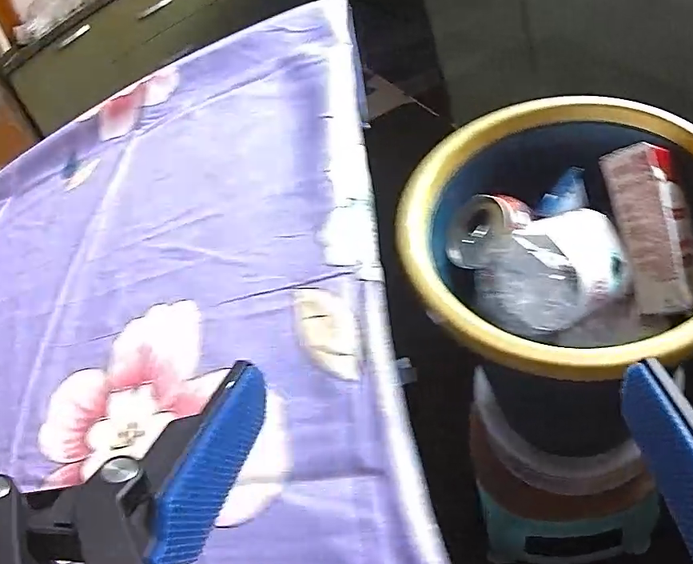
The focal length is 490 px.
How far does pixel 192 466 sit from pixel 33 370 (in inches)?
10.93

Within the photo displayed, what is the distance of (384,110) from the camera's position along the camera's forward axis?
160.9 cm

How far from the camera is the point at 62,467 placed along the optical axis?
22.4 centimetres

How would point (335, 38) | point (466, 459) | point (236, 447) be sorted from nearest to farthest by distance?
point (236, 447)
point (335, 38)
point (466, 459)

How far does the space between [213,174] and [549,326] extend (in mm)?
251

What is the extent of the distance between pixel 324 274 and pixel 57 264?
256mm

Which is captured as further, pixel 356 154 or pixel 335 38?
pixel 335 38

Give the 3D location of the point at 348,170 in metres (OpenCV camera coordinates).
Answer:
(0.000, -0.066, 0.291)

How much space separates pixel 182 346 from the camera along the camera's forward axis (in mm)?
247

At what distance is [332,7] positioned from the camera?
45.7 cm

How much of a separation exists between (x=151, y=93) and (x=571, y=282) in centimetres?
45.7

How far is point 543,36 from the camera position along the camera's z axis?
0.709 meters

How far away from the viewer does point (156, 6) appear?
1551 mm

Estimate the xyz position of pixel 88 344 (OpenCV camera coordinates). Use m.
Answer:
(-0.163, 0.041, 0.278)

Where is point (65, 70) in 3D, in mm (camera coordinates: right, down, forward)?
(-1131, -767, 1569)

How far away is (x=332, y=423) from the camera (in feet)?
0.636

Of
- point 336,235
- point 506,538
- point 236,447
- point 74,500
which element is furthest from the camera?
point 506,538

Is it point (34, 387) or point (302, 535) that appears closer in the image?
point (302, 535)

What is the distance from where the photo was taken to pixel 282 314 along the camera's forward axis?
0.237 metres

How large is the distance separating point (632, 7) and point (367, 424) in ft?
2.029

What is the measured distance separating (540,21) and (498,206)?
22.06 inches

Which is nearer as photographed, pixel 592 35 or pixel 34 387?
pixel 34 387

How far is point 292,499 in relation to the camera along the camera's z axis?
6.91 inches
